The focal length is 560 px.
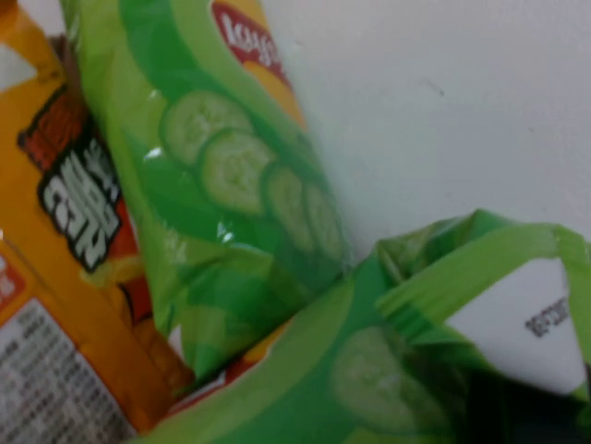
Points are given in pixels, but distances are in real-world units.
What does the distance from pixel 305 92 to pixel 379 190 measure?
5.7cm

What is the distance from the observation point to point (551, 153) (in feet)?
0.710

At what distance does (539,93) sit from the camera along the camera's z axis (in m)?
0.212

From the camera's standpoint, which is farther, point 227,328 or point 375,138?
point 375,138

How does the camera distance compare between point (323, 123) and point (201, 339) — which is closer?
point (201, 339)

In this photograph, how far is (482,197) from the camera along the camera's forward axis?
23.4 cm

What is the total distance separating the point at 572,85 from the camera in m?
0.206

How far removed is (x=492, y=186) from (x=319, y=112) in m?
0.083

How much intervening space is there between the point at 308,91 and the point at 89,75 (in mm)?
104

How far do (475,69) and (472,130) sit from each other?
0.078 feet

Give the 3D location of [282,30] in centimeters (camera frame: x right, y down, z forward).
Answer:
(-0.5, -9.2, 25.6)

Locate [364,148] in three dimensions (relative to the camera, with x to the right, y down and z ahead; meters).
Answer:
(0.032, -0.038, 0.251)

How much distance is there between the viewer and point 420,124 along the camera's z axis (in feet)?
0.780

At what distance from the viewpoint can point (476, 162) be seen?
0.231 metres

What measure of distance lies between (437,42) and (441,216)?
0.071m

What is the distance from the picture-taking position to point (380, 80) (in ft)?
0.789

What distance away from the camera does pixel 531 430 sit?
3.30 inches

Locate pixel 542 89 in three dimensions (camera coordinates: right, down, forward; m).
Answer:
(0.093, -0.054, 0.211)

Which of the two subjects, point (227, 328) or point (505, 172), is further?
point (505, 172)

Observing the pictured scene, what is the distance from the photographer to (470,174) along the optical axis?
234mm

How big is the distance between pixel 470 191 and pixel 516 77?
0.158ft
